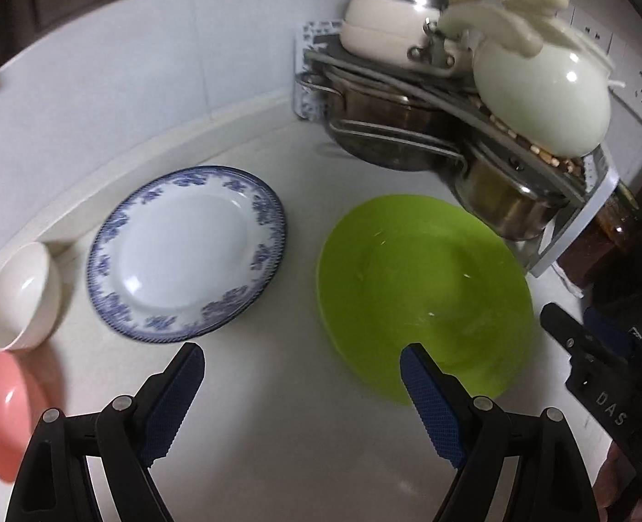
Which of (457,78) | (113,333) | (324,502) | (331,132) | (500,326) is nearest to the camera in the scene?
(324,502)

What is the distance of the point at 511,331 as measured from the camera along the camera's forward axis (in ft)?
0.693

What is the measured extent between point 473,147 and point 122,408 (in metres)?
0.338

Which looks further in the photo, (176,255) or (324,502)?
(176,255)

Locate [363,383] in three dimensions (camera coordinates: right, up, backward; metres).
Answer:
(0.033, -0.091, -0.195)

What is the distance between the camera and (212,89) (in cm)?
28.4

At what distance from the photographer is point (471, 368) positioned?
19.5cm

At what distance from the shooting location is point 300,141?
37.0cm

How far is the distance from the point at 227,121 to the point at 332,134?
0.151 metres

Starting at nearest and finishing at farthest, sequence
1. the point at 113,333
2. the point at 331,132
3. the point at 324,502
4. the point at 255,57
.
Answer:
the point at 324,502 < the point at 113,333 < the point at 255,57 < the point at 331,132

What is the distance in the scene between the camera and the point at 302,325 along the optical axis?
219mm

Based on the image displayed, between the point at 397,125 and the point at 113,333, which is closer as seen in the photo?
the point at 113,333

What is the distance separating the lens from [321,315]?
20.7 centimetres

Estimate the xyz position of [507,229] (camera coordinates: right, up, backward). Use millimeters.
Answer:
(223, 39, -281)

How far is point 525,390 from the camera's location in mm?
191

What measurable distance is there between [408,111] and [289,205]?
0.171 metres

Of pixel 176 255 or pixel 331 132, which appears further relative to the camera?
pixel 331 132

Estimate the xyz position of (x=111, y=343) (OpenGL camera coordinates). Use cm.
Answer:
(-18.7, -7.3, -19.3)

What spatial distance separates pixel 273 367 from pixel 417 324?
0.402 feet

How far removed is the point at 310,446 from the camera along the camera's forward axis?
165 millimetres

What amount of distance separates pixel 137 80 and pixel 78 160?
0.111 m

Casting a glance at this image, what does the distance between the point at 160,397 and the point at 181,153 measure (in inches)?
12.68

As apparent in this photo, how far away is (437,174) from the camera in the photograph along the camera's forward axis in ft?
1.150
